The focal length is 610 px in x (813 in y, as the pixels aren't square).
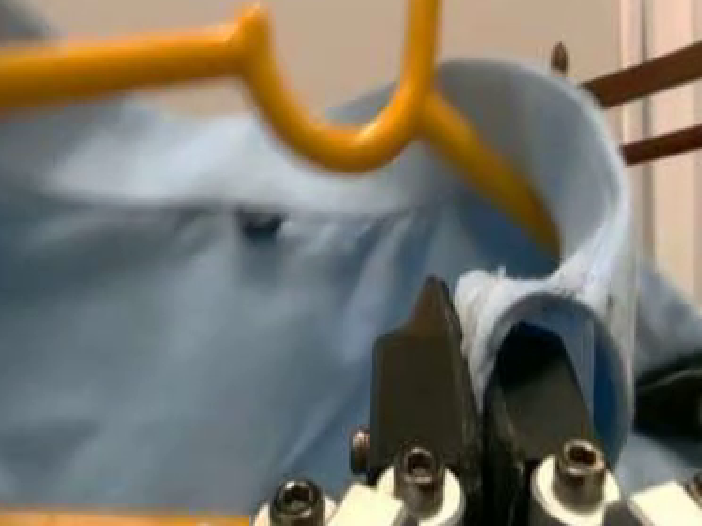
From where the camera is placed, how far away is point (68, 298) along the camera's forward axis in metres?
0.179

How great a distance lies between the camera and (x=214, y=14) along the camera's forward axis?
74.7cm

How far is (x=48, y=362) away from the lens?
17.8 centimetres

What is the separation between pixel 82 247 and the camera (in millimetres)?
181

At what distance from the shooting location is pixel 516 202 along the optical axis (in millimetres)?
182

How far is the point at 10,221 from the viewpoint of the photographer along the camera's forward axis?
17.7 cm

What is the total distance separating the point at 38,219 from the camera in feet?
0.587

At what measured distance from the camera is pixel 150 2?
0.701 m
